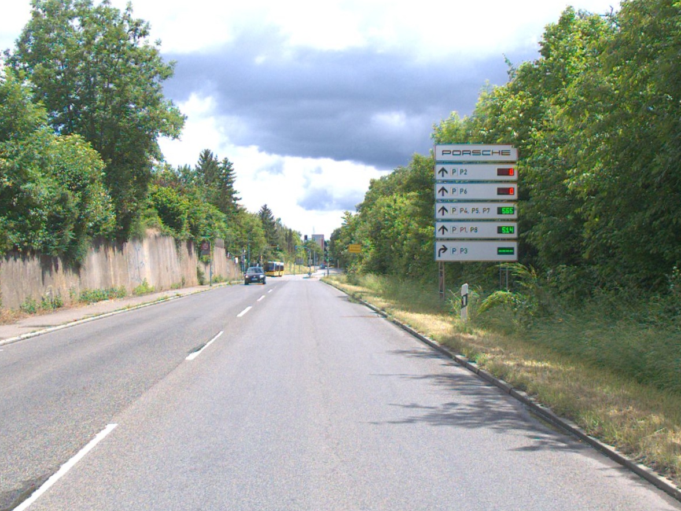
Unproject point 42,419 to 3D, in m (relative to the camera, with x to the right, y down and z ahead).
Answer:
(-3.08, 1.62, 9.62)

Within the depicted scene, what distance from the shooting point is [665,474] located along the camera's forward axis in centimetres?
674

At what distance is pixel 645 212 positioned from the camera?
62.8ft

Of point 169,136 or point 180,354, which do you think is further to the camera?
point 169,136

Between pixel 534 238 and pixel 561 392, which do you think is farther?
pixel 534 238

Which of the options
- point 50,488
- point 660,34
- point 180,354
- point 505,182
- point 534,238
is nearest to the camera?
point 50,488

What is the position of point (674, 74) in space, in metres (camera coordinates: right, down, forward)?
(5.37, -2.77, 15.14)

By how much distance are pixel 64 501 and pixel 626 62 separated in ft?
43.8

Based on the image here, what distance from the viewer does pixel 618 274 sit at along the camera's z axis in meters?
21.8

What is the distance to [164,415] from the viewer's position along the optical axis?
942 cm

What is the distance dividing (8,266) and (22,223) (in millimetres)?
1293

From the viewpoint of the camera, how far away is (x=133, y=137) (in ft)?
137

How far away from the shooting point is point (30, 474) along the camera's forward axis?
22.9ft

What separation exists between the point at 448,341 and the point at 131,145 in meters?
26.5

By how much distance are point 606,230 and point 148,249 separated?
34671 millimetres

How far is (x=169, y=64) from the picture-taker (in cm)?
4259

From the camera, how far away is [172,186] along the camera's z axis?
71891mm

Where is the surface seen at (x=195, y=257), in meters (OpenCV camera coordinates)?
(-11.48, 0.15, 74.05)

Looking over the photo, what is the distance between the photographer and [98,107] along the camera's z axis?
47001 mm

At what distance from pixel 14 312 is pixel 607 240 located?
1619 centimetres

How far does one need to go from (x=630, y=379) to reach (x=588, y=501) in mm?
6028

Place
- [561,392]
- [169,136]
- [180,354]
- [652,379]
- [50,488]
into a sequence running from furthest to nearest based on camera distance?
[169,136], [180,354], [652,379], [561,392], [50,488]

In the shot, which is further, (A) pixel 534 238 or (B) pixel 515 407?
(A) pixel 534 238
